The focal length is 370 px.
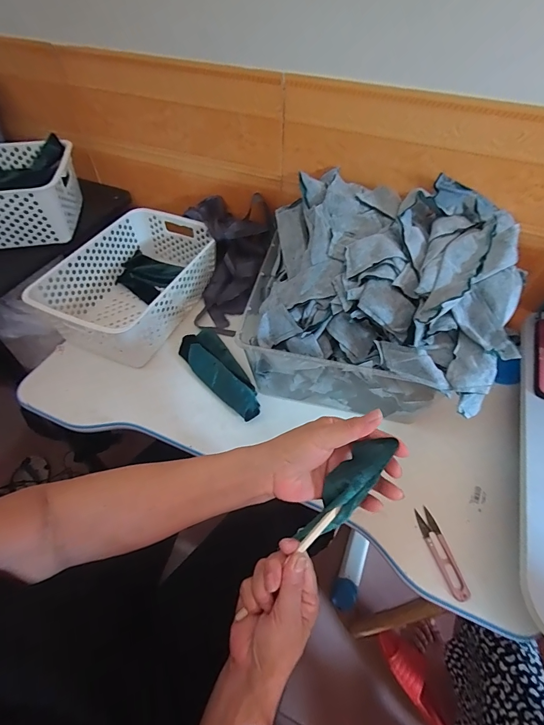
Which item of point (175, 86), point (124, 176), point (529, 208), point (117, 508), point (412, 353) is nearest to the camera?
point (117, 508)

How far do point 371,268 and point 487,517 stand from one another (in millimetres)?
360

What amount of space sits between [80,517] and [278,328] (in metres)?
0.325

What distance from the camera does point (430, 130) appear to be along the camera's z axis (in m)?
0.508

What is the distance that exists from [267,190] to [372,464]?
0.564 meters

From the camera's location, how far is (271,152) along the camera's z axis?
0.635 m

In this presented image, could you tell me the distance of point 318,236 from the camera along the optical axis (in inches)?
20.38

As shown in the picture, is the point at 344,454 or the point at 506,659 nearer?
the point at 344,454

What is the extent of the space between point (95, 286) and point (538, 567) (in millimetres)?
808

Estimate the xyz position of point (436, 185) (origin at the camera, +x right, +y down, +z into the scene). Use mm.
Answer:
(254, -273, 548)

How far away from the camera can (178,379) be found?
2.049ft

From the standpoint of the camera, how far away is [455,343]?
0.447 metres

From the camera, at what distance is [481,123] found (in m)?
0.483

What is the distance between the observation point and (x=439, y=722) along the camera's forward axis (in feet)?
2.720

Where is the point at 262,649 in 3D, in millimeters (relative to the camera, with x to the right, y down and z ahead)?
(-8, 256, 339)

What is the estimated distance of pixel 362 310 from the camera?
0.464 m

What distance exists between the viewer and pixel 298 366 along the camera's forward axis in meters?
0.498

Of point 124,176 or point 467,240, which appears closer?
point 467,240

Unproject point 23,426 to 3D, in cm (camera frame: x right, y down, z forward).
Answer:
(-83.6, 21.2, 124.9)

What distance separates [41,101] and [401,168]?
78.1cm

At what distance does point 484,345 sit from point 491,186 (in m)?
0.285

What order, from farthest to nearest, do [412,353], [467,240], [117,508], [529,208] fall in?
[529,208] → [467,240] → [412,353] → [117,508]

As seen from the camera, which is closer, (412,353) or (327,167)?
(412,353)
